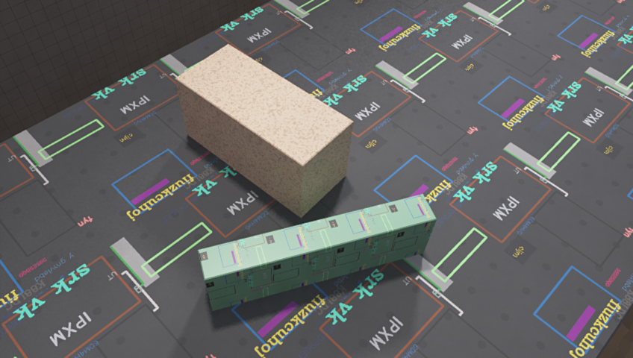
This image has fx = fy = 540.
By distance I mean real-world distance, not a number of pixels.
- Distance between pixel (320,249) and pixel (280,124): 11.6 cm
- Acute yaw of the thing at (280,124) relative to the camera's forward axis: 53 degrees
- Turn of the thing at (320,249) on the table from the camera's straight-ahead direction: 69 degrees
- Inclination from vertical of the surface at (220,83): 90 degrees
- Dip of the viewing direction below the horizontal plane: 52 degrees
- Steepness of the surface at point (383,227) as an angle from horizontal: 1 degree
